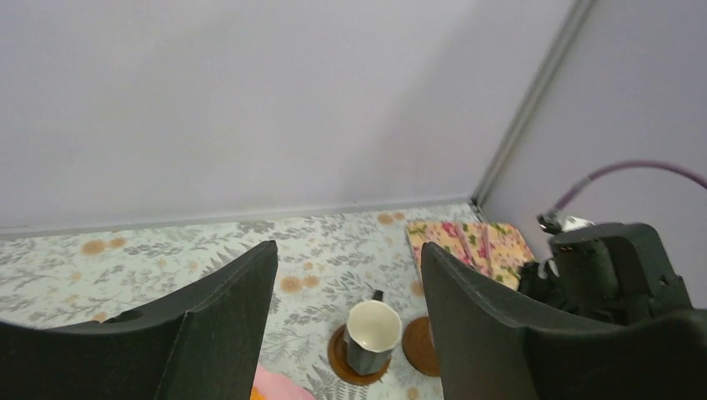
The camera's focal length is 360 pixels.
In this image, the mug sits on the gripper's right.
The mug is at a depth of 0.544 meters.
